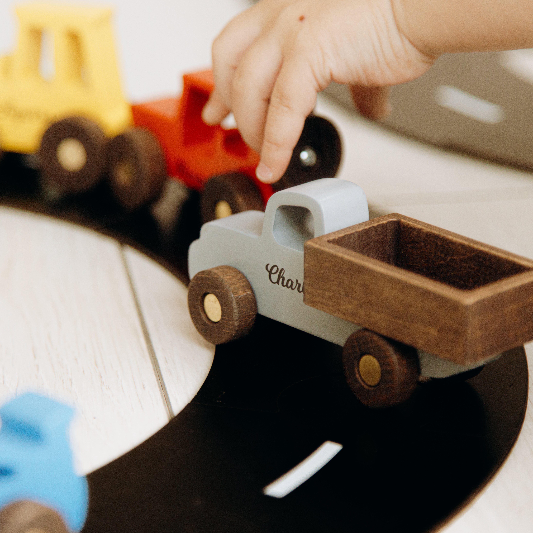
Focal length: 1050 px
closer: the gray toy vehicle or the orange truck body: gray toy vehicle
sensor-to-orange wooden toy truck at (208, 155) distance (m): 0.439
Euclidean distance pixel (267, 403) to pixel (503, 298) (m): 0.078
